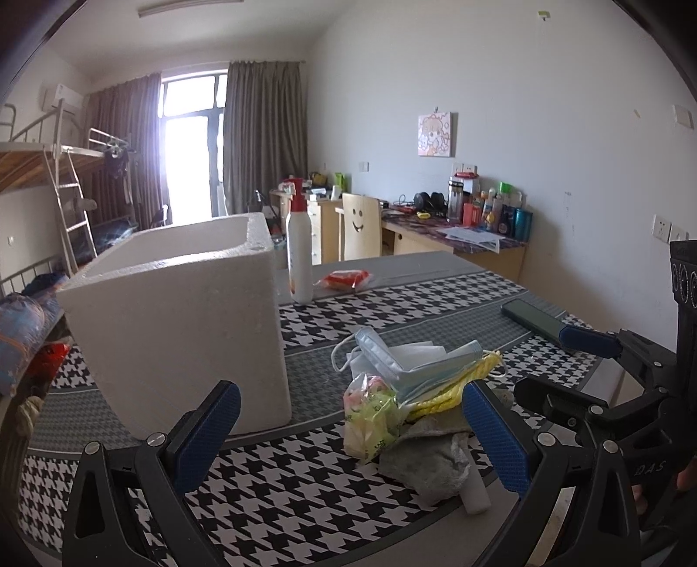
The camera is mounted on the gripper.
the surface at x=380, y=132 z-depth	1.896 m
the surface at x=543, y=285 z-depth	1.044 m
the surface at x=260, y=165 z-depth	3.235 m
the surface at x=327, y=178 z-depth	2.960 m
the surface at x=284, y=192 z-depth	2.791 m
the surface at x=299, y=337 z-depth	0.356 m
